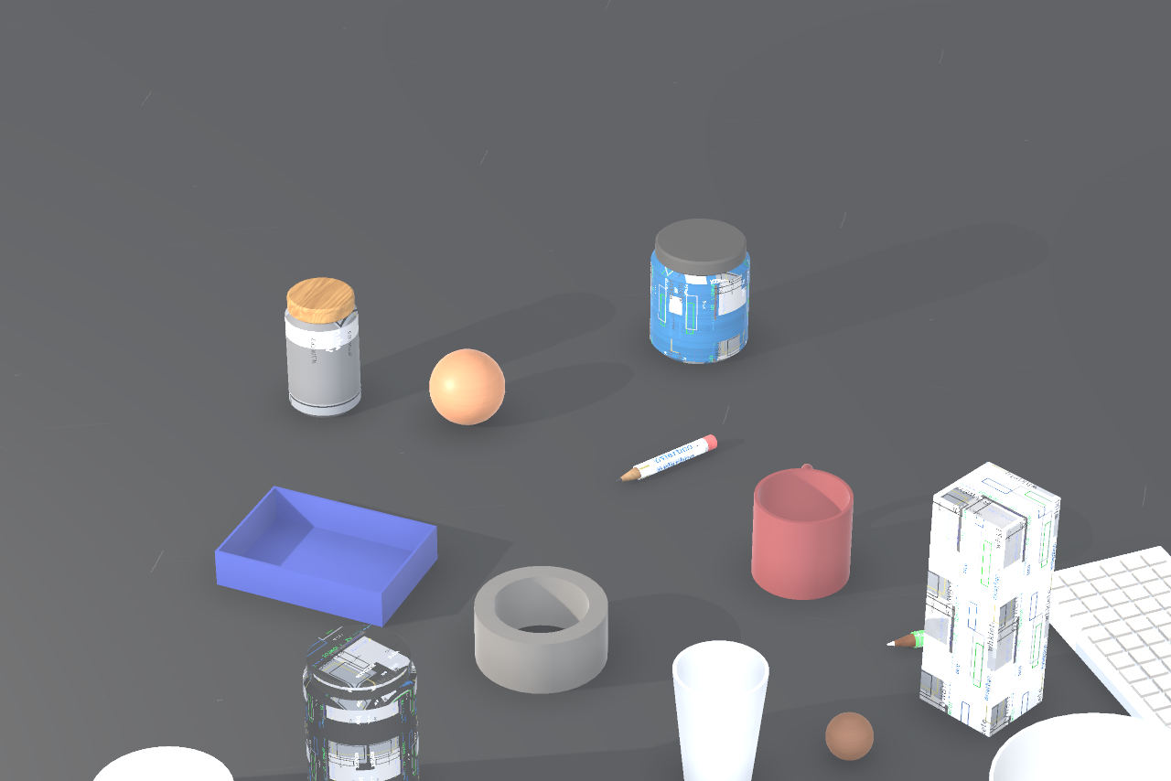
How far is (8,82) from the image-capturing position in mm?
3555

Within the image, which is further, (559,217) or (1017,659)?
(559,217)

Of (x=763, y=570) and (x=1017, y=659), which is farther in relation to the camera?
(x=763, y=570)

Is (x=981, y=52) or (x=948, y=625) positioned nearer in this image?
(x=948, y=625)

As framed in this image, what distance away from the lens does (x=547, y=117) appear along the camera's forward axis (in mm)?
3491

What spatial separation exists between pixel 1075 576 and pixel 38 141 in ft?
4.04

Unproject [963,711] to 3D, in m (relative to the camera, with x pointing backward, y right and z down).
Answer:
(-2.634, 0.292, 0.249)

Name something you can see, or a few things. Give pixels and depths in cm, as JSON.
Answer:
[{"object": "box", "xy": [989, 597], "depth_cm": 256.2}, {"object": "mug", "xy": [801, 533], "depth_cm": 274.3}]

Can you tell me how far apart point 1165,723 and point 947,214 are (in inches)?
32.70

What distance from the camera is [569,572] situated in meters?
2.73

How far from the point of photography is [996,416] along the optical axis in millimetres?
3013

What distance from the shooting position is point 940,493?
8.412 ft

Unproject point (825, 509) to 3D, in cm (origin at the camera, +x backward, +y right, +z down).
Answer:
(-281.6, 19.9, 9.9)

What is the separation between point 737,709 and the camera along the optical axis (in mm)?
2502

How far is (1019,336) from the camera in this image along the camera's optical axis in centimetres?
312.8

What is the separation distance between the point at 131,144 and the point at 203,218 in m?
0.17

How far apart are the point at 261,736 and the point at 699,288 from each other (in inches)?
25.56

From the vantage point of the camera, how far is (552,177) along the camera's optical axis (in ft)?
11.10
